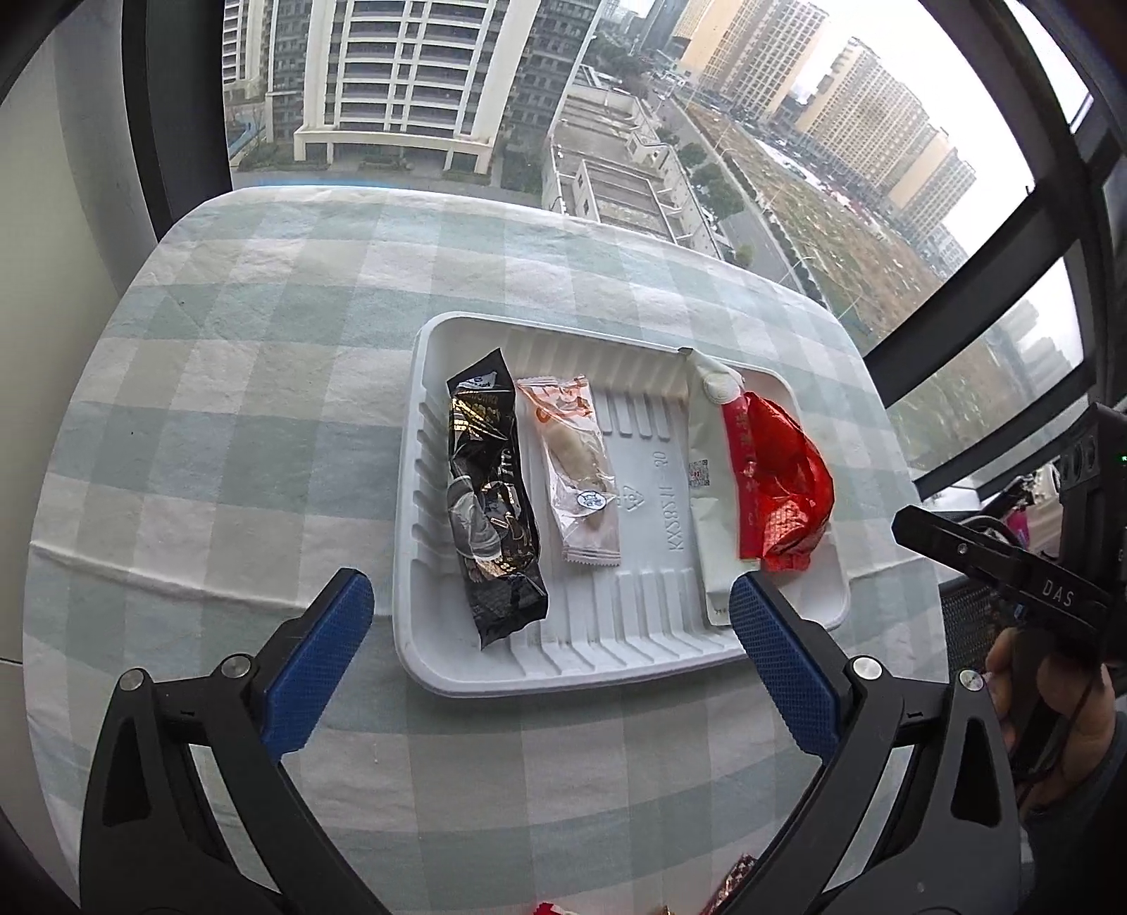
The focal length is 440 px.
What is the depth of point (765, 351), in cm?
37.1
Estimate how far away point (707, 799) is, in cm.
18.2
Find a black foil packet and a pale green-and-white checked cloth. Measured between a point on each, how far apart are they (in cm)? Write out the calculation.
Black foil packet: pixel (494, 514), depth ≈ 19.0 cm
Pale green-and-white checked cloth: pixel (212, 423), depth ≈ 19.4 cm
Gap in the image plane ≈ 17.4 cm
Depth gap = 19.4 - 19.0 = 0.4 cm
Total distance = sqrt(gap in the image plane^2 + depth gap^2) = sqrt(17.4^2 + 0.4^2) = 17.4 cm
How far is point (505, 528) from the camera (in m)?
0.188
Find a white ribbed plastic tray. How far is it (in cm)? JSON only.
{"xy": [634, 662], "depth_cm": 18.4}
